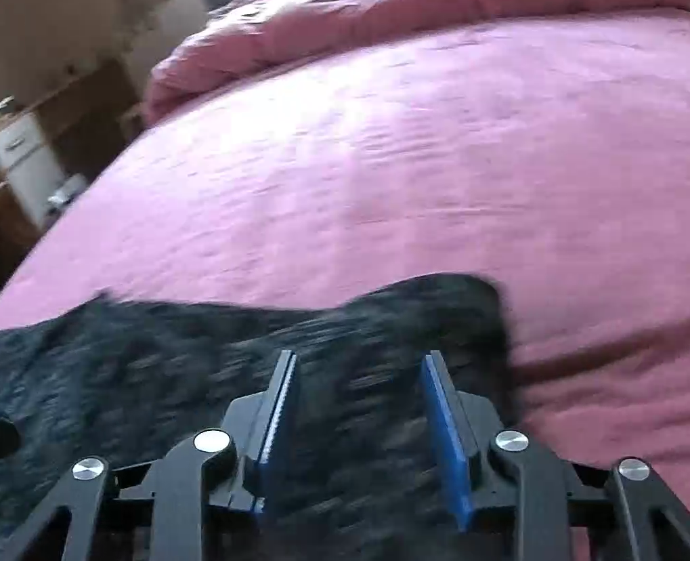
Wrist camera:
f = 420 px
How far away does the spot at pixel (360, 16) sit from the point where this was shot?
A) 190.0 cm B) 412.3 cm C) 40.3 cm D) 87.5 cm
Answer:
D
Say which is more distant from the camera: the spot at pixel (225, 465) or the spot at pixel (301, 7).
A) the spot at pixel (301, 7) B) the spot at pixel (225, 465)
Answer:
A
i need the depth for the spot at pixel (73, 162)
A) 531.9 cm B) 299.3 cm C) 945.5 cm D) 168.4 cm
Answer:
D
Depth to the spot at pixel (355, 429), please.
A) 29.9 cm B) 17.4 cm C) 5.9 cm D) 10.1 cm
Answer:
B
Is the spot at pixel (446, 1) or is the spot at pixel (85, 20) the farther one from the camera?
A) the spot at pixel (446, 1) B) the spot at pixel (85, 20)
Answer:
B
